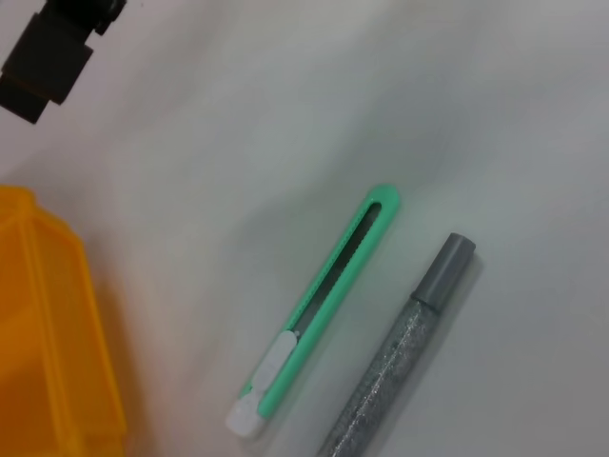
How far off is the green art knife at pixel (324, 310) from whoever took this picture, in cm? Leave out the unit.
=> 25.6
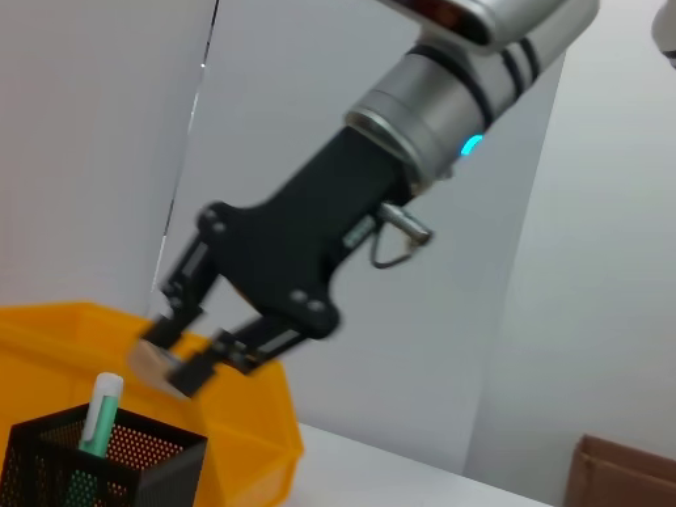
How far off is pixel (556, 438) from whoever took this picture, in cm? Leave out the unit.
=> 294.1
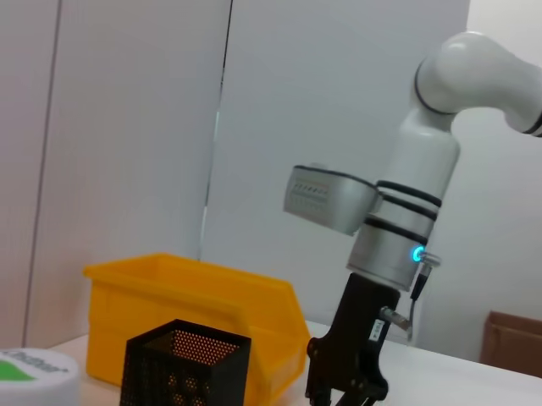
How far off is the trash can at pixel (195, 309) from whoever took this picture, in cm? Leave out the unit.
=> 48.8
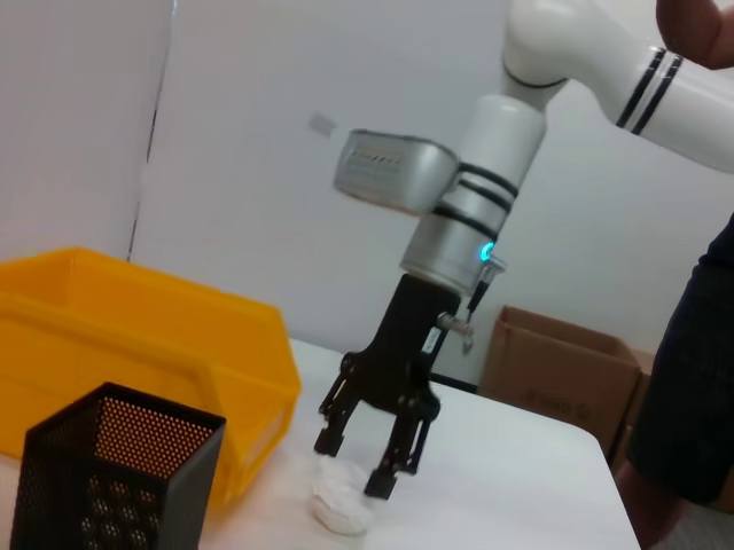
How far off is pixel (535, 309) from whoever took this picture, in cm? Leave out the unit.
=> 300.7
